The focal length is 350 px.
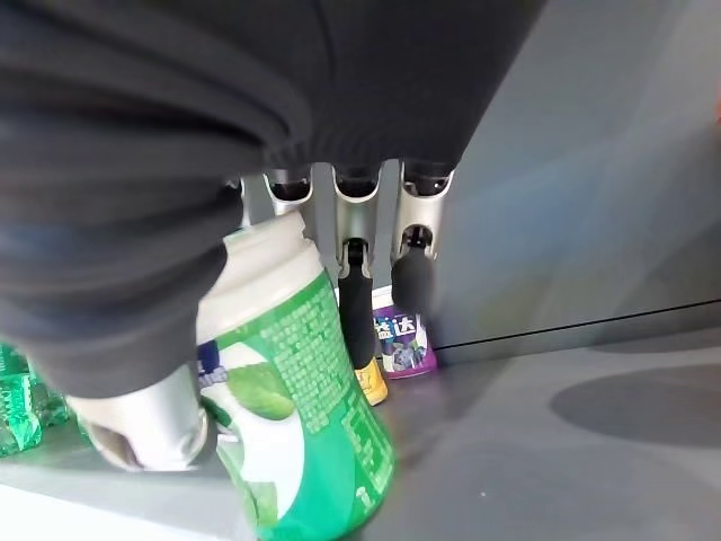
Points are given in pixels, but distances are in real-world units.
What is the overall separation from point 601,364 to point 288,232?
221 millimetres

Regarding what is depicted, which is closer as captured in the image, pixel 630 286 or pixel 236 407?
pixel 236 407

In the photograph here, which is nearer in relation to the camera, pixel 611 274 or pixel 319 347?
pixel 319 347

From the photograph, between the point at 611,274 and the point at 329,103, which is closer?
the point at 329,103

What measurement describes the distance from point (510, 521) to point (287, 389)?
0.236 feet

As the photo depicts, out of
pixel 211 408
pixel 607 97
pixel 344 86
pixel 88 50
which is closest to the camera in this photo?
pixel 88 50

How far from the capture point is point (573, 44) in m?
0.247

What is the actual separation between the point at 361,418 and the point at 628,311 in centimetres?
27.0

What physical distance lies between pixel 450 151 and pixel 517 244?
24.0cm

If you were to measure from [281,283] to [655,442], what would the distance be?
0.138 meters

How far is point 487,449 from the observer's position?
0.143 m

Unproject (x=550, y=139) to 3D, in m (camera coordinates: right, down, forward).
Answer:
(0.154, -0.111, 0.266)

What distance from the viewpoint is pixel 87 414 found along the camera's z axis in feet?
0.234

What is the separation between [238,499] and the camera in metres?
0.157

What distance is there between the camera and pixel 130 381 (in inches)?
2.60

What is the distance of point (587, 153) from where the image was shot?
0.262m

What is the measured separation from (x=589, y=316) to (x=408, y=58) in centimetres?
29.9

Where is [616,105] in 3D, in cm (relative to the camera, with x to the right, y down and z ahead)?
(19.0, -12.7, 24.6)

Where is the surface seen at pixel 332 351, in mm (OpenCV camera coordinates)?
(-3, 19, 105)

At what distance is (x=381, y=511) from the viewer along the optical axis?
0.119m

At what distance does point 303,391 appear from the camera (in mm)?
98

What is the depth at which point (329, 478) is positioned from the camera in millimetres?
103

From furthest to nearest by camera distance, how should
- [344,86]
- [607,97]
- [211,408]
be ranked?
[607,97] > [211,408] > [344,86]
